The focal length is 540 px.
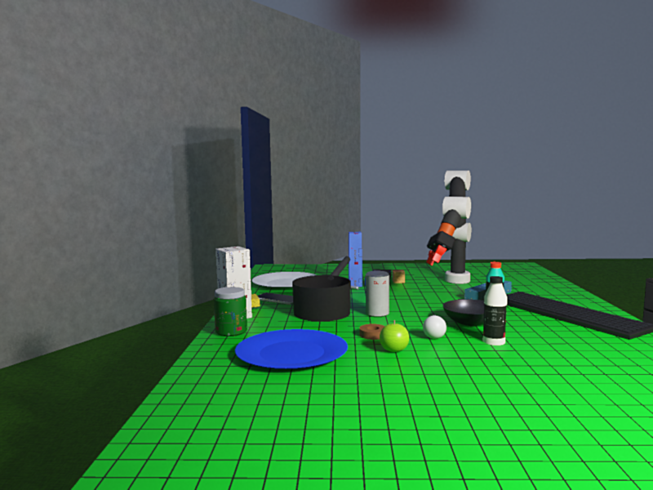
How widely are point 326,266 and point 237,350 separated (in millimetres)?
1053

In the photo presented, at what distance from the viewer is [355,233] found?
1855 millimetres

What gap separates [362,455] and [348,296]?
2.412 ft

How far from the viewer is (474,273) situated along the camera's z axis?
2.072m

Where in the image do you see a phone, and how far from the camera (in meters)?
(276,298), 1.714 meters

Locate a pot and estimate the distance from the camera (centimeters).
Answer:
(322,299), 148.1 centimeters

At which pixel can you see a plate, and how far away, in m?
[291, 348], 1.273 m

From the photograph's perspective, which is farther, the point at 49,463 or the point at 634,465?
the point at 49,463

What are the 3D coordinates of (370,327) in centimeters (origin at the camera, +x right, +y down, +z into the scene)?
(11.2, 21.1, 138.4)

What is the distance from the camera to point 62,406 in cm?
257.1

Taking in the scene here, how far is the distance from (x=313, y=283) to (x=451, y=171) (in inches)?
24.90

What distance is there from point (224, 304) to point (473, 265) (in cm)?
122.9

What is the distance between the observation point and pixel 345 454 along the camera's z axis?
2.695 ft

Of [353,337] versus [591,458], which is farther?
[353,337]

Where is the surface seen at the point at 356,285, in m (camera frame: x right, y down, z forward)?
(0.104, 0.141, 1.884)

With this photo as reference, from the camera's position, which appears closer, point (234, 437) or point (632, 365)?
point (234, 437)

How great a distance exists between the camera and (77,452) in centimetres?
215.8

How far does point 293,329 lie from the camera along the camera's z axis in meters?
1.374

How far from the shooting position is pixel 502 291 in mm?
1278

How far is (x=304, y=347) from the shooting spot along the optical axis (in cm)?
127.8
